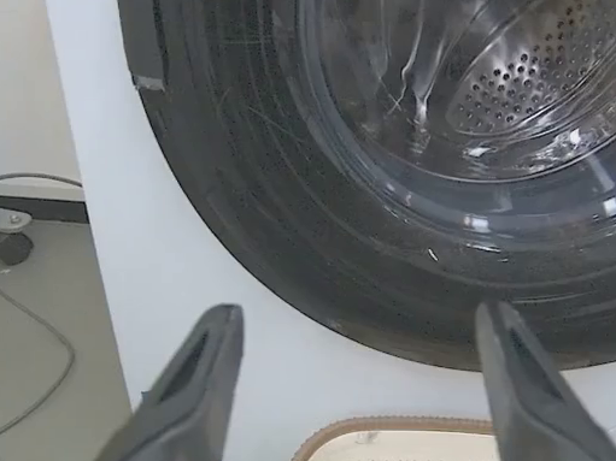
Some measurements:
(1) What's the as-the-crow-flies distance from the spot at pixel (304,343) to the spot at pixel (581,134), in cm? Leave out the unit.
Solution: 28.1
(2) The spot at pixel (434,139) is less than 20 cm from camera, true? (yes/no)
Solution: no
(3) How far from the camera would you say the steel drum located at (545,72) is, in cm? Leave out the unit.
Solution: 43.6
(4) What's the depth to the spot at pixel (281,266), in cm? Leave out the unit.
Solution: 41.8
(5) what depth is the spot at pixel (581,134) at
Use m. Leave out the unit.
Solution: 0.448
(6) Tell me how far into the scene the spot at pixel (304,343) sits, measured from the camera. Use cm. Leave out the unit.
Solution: 49.9
